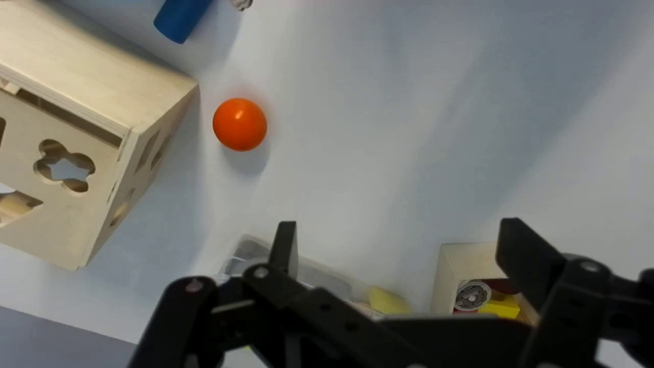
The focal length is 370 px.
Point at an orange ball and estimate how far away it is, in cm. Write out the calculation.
Pixel: (239, 118)
Opposite edges: (212, 124), (266, 124)
Span in the image = 266 - 212 = 54 px
True span ~ 5.2 cm
Depth = focal length * true span / span in the image = 370 * 5.2 / 54 = 35.6 cm
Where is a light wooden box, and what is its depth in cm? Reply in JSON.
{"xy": [94, 101], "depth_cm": 25.3}
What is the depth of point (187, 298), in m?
0.101
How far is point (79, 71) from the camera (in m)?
0.271
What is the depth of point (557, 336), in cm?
7.9
